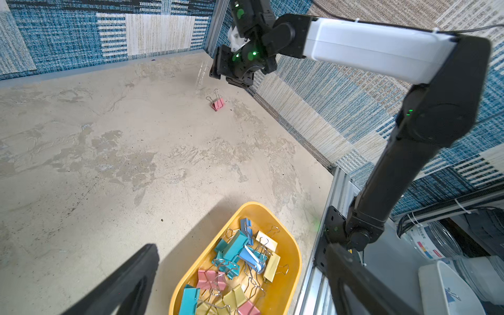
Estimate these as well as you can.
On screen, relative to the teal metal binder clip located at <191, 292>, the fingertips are higher.
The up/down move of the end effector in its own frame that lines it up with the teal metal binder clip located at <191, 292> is 22 cm down.
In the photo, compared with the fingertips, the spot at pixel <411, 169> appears higher.
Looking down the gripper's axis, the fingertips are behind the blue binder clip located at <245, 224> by 22 cm.
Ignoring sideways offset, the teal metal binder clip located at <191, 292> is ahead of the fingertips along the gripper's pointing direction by 9 cm.
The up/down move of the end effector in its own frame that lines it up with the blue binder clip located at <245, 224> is 22 cm down.
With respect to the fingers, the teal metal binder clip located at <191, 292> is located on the left.
